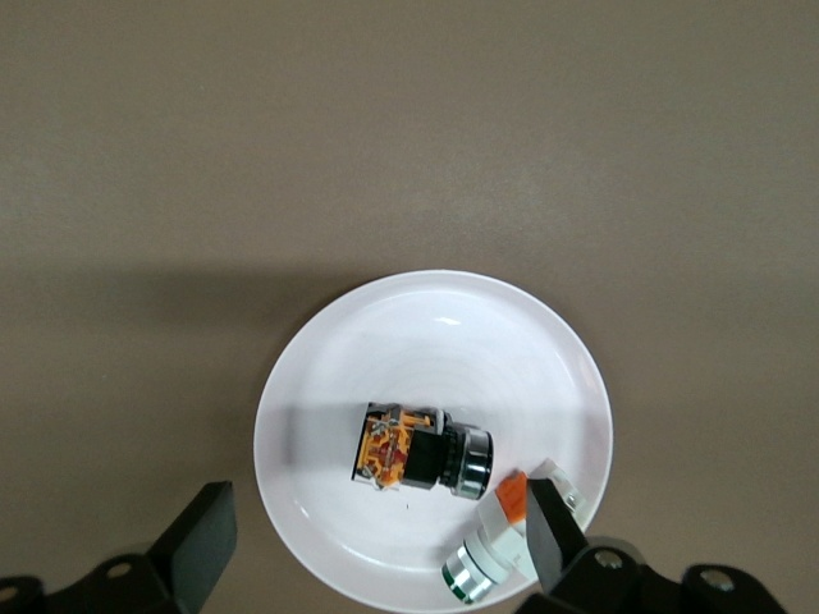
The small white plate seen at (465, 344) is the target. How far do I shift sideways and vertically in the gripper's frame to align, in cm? Right by 4.0cm, then up by 2.9cm.
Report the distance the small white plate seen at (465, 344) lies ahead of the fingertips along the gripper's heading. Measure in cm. 10.2cm.
